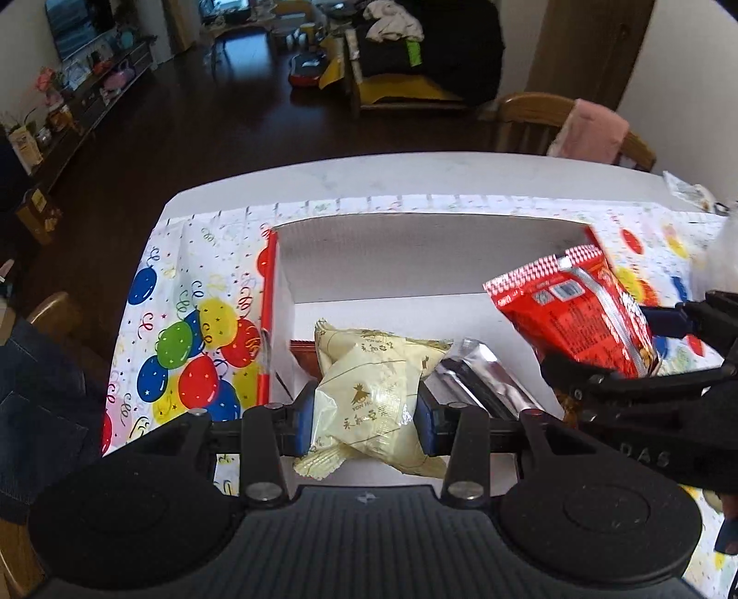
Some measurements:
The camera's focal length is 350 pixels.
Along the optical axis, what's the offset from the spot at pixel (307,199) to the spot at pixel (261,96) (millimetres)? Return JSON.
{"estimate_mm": 1628}
